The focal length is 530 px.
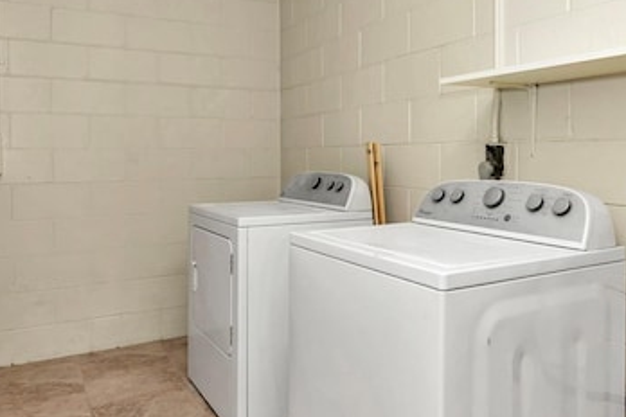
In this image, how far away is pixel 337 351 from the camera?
1424 mm

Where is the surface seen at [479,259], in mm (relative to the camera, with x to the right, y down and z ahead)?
(380, 113, 1238)

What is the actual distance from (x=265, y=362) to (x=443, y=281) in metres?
1.26

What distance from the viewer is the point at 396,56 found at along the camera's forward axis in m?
2.37

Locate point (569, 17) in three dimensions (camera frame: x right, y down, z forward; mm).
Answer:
(804, -603, 1621)

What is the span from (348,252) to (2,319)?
2333mm

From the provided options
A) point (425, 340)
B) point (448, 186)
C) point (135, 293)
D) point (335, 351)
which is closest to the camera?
point (425, 340)

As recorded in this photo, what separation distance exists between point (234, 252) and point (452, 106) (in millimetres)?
1038

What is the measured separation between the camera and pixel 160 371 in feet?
9.28

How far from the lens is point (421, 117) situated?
2.27 m

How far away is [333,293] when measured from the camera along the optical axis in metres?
1.43

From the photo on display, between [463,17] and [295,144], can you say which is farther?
[295,144]

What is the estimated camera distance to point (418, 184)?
2311 millimetres

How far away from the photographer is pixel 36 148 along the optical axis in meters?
2.86

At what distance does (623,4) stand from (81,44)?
8.63 ft

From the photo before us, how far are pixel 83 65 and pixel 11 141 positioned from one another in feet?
1.82

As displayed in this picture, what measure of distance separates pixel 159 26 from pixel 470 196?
2.23 meters

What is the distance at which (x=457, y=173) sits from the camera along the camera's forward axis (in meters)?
2.10

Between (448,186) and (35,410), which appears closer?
(448,186)

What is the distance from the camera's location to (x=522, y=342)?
48.5 inches

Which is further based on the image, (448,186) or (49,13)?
(49,13)

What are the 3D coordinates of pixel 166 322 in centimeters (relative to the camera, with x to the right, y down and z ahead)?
(-88, 67, 327)

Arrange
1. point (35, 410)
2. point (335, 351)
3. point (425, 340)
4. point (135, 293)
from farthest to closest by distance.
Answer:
point (135, 293)
point (35, 410)
point (335, 351)
point (425, 340)
